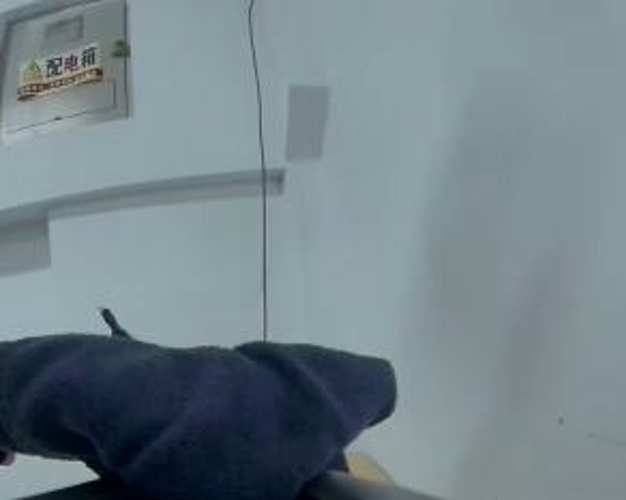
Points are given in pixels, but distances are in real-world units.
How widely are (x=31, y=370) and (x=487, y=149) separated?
48.5cm

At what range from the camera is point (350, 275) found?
2.654 ft

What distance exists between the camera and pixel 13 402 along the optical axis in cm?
6.1

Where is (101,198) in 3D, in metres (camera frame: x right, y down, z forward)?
(-0.553, -0.159, 0.753)

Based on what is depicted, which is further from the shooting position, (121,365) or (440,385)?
(440,385)

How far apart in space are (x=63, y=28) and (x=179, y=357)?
135.5 cm

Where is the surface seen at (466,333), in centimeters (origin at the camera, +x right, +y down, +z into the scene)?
(22.6, 11.3, 46.0)

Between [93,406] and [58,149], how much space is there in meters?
0.931

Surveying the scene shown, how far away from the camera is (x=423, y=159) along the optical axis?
1.751 feet

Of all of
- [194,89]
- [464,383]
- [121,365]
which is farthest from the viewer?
[194,89]

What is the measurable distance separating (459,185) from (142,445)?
1.613ft

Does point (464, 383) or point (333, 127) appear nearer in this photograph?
point (464, 383)

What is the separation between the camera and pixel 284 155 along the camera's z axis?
0.886 metres

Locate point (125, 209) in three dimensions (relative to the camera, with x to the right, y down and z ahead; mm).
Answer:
(-497, -127, 784)

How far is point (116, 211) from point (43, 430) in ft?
2.821

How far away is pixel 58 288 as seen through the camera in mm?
693

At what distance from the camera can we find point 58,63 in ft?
2.617

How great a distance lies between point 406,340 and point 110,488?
1.972 ft

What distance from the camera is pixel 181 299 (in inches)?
31.52

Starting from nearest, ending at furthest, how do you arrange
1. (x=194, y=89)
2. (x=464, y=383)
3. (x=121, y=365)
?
1. (x=121, y=365)
2. (x=464, y=383)
3. (x=194, y=89)

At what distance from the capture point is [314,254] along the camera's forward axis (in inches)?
34.96

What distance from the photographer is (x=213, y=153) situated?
2.688 feet
